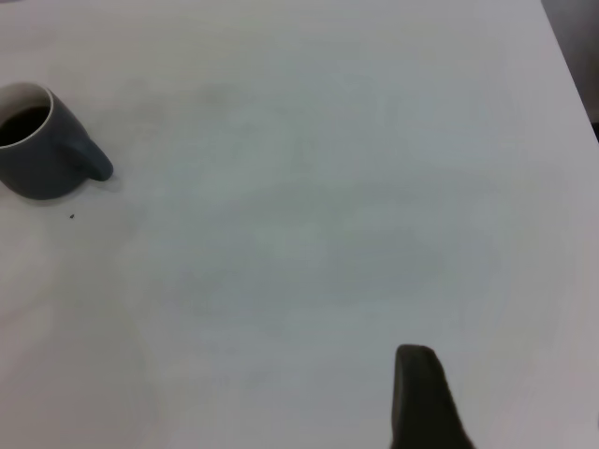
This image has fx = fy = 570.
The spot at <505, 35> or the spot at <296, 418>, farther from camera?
The spot at <505, 35>, by depth.
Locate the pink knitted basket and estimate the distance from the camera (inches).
No pink knitted basket in view, so I can't say.
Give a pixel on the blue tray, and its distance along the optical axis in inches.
This photo doesn't show any blue tray.
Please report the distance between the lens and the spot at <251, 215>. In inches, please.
Estimated at 21.6 in.
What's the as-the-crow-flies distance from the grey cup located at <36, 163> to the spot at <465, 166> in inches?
Roughly 15.9 in.
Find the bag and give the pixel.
No bag in view, so I can't say.
